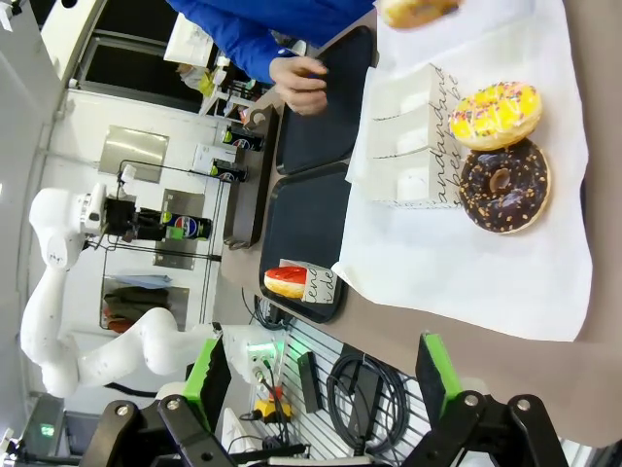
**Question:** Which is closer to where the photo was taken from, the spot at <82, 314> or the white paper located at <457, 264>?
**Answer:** The white paper located at <457, 264>.

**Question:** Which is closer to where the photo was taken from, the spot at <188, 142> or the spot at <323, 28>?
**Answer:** The spot at <323, 28>.

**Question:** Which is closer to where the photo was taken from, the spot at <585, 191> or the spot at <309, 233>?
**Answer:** The spot at <585, 191>.

